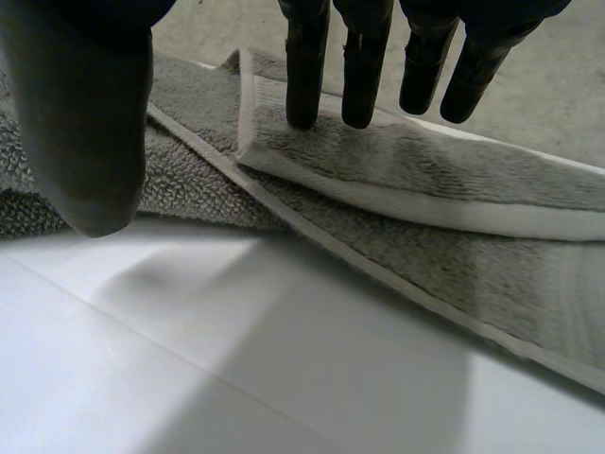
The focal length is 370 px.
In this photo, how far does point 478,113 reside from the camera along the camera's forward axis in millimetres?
530

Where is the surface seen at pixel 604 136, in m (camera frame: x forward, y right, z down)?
(0.480, 0.397, -0.113)

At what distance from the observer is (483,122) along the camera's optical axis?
532mm

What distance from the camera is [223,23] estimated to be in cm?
64.7

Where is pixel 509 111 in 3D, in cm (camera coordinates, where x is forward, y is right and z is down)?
(51.4, 29.3, -15.7)

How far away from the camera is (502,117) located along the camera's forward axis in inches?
20.48

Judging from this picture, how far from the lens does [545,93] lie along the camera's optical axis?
48.9 cm

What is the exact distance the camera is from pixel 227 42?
0.657m

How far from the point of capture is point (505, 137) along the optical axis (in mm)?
528

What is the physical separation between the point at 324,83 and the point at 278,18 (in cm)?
13.0

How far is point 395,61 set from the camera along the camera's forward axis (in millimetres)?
553

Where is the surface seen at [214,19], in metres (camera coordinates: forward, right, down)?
(0.652, -0.150, -0.361)

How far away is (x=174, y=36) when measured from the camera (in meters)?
0.699

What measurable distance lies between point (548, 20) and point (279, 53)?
38.4 centimetres
